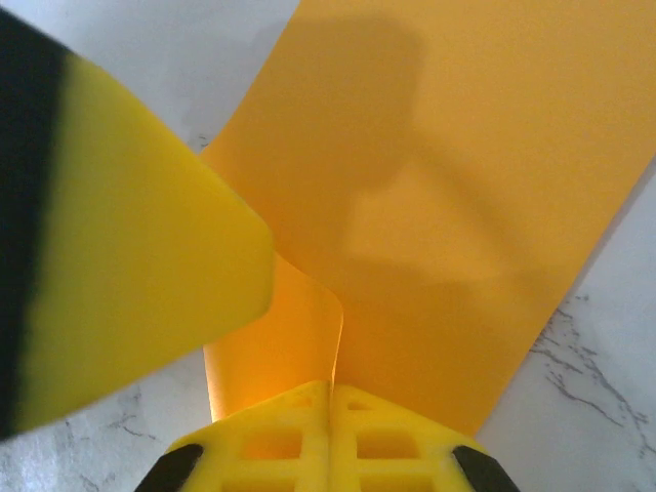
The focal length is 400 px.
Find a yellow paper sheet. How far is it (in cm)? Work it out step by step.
Pixel: (438, 156)
Endpoints: (273, 51), (589, 251)
Size in the image = √((589 − 273)² + (251 − 51)²) = 374 px
Physical size ≈ 9.8 cm
Distance = focal length × physical size / size in the image = 400 × 9.8 / 374 = 10.5 cm
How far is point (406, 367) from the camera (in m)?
0.092
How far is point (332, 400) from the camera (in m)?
0.081
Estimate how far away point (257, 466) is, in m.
0.058
